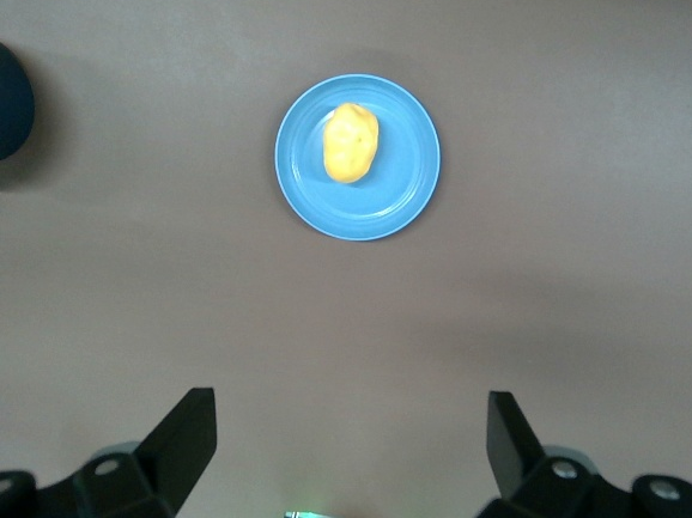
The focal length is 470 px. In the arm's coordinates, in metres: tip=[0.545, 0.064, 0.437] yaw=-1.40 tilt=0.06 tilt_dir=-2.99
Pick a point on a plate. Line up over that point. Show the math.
Plate: at (374, 207)
Spot straight below the gripper: (374, 221)
Error right in the picture ≈ 0.000 m
Error up in the picture ≈ 0.017 m
Picture right, in the arm's axes = (cos(yaw), sin(yaw)) = (cos(-1.40), sin(-1.40)) = (0.170, -0.985)
Picture up, in the arm's axes = (-sin(yaw), cos(yaw)) = (0.985, 0.170)
Move = error right × picture right + error up × picture up = 0.000 × (0.170, -0.985) + 0.017 × (0.985, 0.170) = (0.017, 0.003) m
Target = tip + move = (0.545, 0.064) + (0.017, 0.003) = (0.562, 0.067) m
Length of the move = √(0.017² + 0.003²) = 0.017 m
Lined up to begin with (within 0.02 m)? 0.017 < 0.02, so yes
